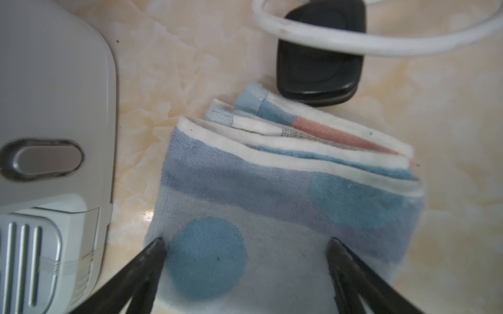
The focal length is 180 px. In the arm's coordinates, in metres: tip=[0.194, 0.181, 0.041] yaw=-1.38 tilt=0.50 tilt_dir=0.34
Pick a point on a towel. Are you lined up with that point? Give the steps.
Towel: pixel (259, 194)
Where the gripper would land: (250, 227)
Error right in the picture ≈ 0.006 m
Error up in the picture ≈ 0.028 m
Picture right, in the arm's axes = (cos(yaw), sin(yaw)) = (cos(-1.38), sin(-1.38)) = (0.190, -0.982)
Picture up, in the arm's axes = (-sin(yaw), cos(yaw)) = (0.982, 0.190)
Move = error right * picture right + error up * picture up = 0.006 * (0.190, -0.982) + 0.028 * (0.982, 0.190) = (0.029, -0.001) m
New position = tip + move = (0.194, 0.181) + (0.029, -0.001) = (0.223, 0.180) m
Length of the move = sqrt(0.029^2 + (-0.001)^2) = 0.029 m
Lined up (within 0.02 m)? 0.029 >= 0.02, so no
